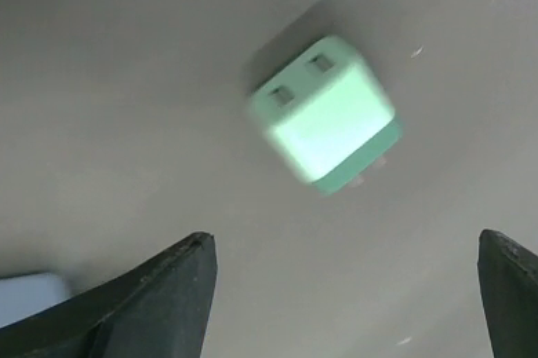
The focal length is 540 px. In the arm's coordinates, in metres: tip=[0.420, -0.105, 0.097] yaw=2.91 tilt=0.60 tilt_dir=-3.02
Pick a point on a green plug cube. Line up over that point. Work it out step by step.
Green plug cube: at (323, 112)
Going straight down, the gripper lands at: (235, 114)
Gap right in the picture ≈ 0.023 m
Gap up in the picture ≈ 0.007 m
Picture right, in the arm's axes = (cos(yaw), sin(yaw)) = (cos(2.91), sin(2.91)) = (-0.973, 0.230)
Picture up, in the arm's axes = (-sin(yaw), cos(yaw)) = (-0.230, -0.973)
Move = gap right × picture right + gap up × picture up = 0.023 × (-0.973, 0.230) + 0.007 × (-0.230, -0.973) = (-0.024, -0.002) m
Target = tip + move = (0.420, -0.105) + (-0.024, -0.002) = (0.396, -0.107) m
Distance to move = √((-0.024)² + (-0.002)²) = 0.024 m
Lined up before moving (within 0.02 m)? 0.024 ≥ 0.02, so no
